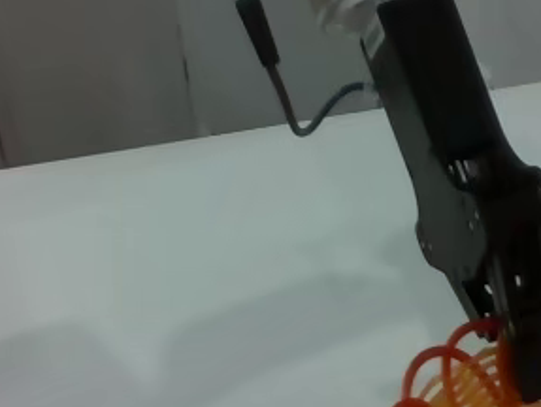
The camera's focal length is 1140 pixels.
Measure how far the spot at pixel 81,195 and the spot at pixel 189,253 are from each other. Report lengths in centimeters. 10.9
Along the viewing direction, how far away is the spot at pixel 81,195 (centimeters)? 72.2
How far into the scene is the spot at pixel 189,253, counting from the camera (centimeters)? 64.7
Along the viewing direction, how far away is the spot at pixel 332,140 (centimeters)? 77.2
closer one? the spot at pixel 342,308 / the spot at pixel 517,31 spot at pixel 342,308
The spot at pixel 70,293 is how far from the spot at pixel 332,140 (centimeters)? 23.2
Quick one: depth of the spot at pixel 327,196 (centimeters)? 69.8
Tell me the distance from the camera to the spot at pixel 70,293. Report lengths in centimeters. 61.8
